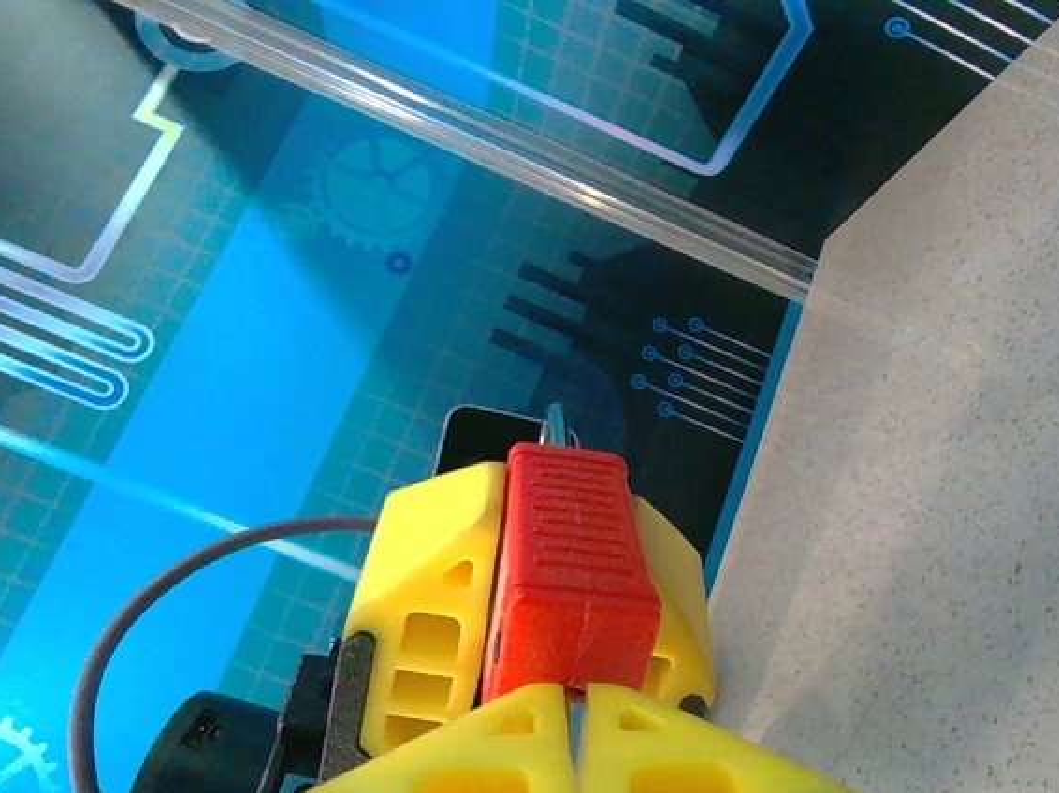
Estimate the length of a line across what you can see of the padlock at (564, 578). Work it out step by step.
Physical size ≈ 2.2 cm
Endpoints: (498, 571), (658, 589)
Size in the image = sqrt((658 - 498)^2 + (589 - 571)^2) = 161 px
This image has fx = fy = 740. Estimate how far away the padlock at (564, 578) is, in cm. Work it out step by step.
Distance = focal length * physical size / size in the image = 740 * 2.2 / 161 = 10.1 cm
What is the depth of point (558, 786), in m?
0.067
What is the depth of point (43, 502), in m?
0.699
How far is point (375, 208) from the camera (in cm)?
81.5
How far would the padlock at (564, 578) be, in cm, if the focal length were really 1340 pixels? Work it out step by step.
Distance = focal length * physical size / size in the image = 1340 * 2.2 / 161 = 18.3 cm
